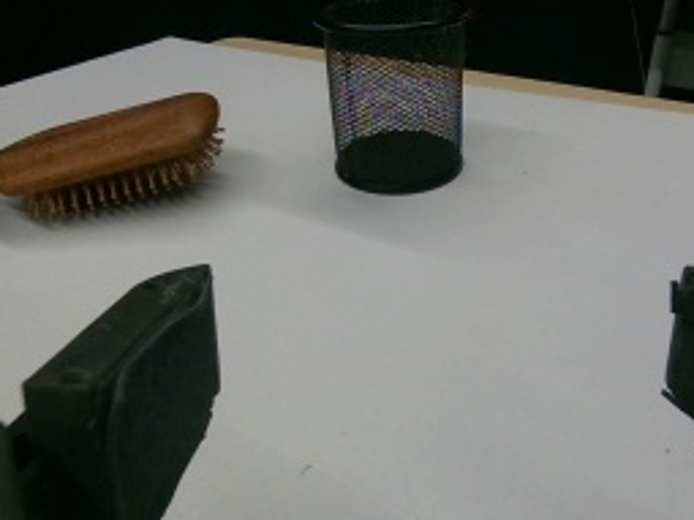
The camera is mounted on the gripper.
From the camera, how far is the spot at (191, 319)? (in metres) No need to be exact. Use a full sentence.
The distance between the lens and the spot at (191, 319) is 0.08 m.
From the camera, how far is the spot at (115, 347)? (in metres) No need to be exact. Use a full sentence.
The distance between the lens and the spot at (115, 347) is 0.07 m.
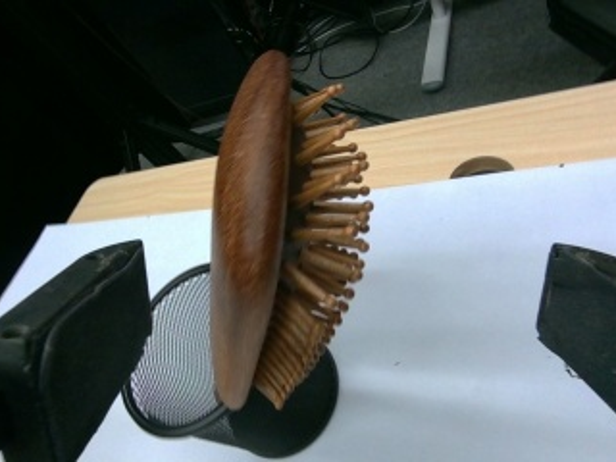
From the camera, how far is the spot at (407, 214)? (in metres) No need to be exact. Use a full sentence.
The distance between the lens and the spot at (407, 214) is 0.31 m.
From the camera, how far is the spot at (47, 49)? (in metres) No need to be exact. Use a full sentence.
The distance between the lens and the spot at (47, 49) is 1.20 m.
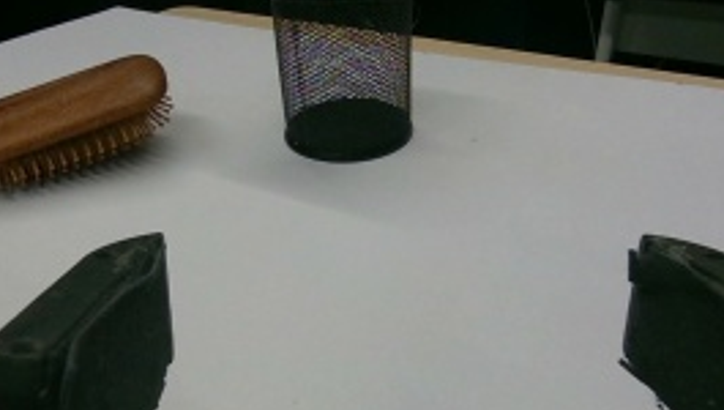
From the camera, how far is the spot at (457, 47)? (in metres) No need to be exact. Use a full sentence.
The distance between the lens and the spot at (457, 47) is 0.59 m.
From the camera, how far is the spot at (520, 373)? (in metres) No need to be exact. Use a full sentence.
The distance between the lens and the spot at (520, 373) is 0.22 m.
